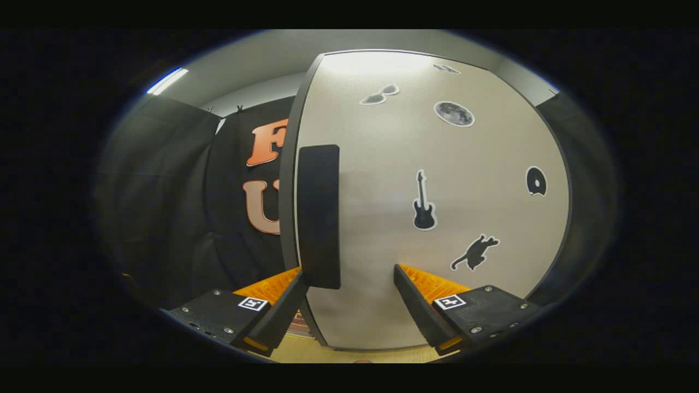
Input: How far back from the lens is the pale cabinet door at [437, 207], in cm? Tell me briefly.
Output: I'd say 15 cm.
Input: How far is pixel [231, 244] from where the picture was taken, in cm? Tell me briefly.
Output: 67 cm.
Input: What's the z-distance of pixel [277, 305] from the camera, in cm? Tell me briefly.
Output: Looks like 8 cm.
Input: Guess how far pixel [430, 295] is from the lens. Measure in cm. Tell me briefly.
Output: About 9 cm.
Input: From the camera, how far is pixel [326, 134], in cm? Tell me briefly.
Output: Estimated at 17 cm.
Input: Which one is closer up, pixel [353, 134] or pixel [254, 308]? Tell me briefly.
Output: The closer one is pixel [254, 308].
